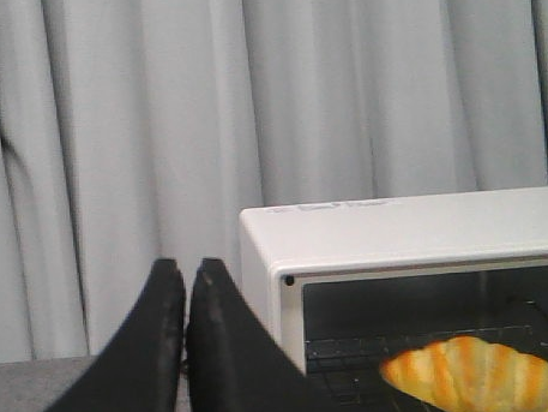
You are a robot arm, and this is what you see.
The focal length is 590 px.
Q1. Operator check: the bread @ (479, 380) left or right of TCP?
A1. Going by the photo, right.

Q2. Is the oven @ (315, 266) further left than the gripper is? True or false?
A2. False

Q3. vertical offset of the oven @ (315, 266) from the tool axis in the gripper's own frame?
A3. Go 18.8 centimetres down.

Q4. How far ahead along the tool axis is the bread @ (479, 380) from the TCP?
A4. Approximately 26.1 centimetres.

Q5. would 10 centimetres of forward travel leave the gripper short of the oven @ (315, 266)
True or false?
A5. True

